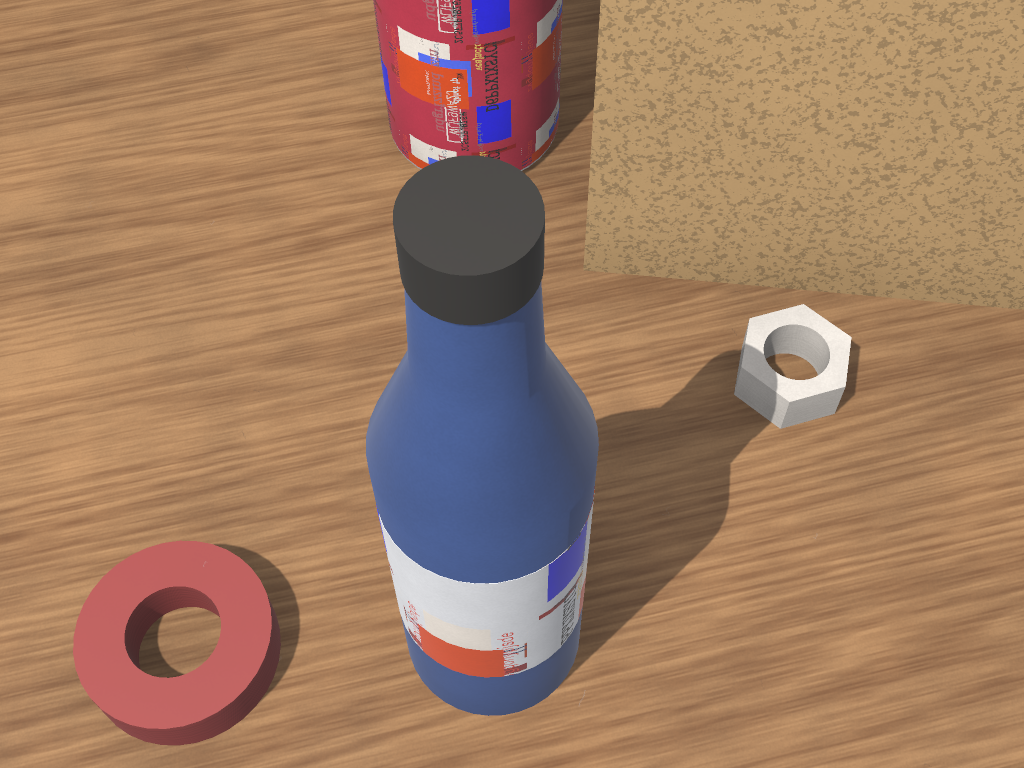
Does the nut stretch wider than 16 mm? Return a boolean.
true
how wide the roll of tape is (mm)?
65 mm
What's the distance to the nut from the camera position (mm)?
505 mm
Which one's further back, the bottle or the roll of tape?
the roll of tape
